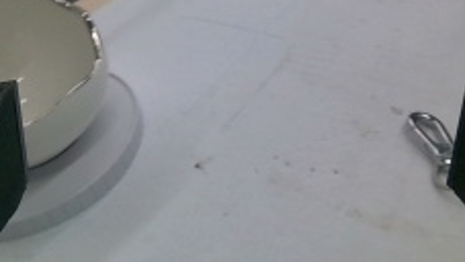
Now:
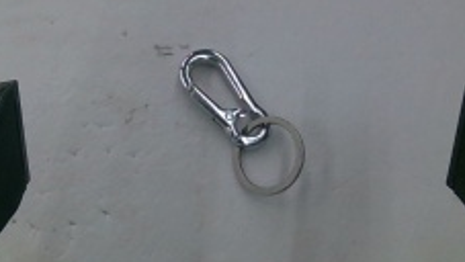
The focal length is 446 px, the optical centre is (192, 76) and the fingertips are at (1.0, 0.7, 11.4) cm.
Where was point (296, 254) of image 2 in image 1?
out of view
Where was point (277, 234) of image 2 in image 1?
[456, 220]
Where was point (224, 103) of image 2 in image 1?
[436, 143]
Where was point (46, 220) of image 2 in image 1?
[296, 163]
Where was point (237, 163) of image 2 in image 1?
[434, 175]
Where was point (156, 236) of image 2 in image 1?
[367, 192]
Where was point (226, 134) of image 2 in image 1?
[431, 159]
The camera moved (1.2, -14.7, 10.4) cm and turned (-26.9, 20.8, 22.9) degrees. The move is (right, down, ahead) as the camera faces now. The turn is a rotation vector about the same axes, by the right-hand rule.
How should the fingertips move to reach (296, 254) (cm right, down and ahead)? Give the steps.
Same point in image 1: out of view, so can't triangulate
Depth ≈ 16.6 cm
Right of the camera = (x − centre x) × depth / focal length = (296 − 192) × 16.6 / 446 = 3.9 cm
Down from the camera = (y − centre y) × depth / focal length = (254 − 76) × 16.6 / 446 = 6.6 cm
Offset = (right, down, depth) − fingertips = (3.9, 6.6, 16.6) − (1.0, 0.7, 11.4) = (2.9, 5.9, 5.2) cm
Would closing now pinch that exact spot? no
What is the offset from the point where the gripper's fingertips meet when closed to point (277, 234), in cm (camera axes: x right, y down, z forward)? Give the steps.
Same point in image 1: (456, 220)
Lens distortion: small
Without the rotation = (456, 220) rotated by (26.9, -20.8, -22.9) degrees = (262, -66)
Disparity in y = -66 − 234 = -300 px
Pixels from centre = -66 − 76 = -142 px
Depth = (focal length × move down − pixels from centre × move ahead) / disparity = (446 × (-14.7) − (-142) × 10.4) / (-300) = (-6556.2 − (-1476.8)) / (-300) = -5079.4 / (-300) = 16.9 cm
Right of the camera = (x − centre x) × depth / focal length = (277 − 192) × 16.9 / 446 = 3.2 cm
Down from the camera = (y − centre y) × depth / focal length = (234 − 76) × 16.9 / 446 = 6.0 cm
Offset = (right, down, depth) − fingertips = (3.2, 6.0, 16.9) − (1.0, 0.7, 11.4) = (2.2, 5.3, 5.5) cm
Would closing now pinch that exact spot? no
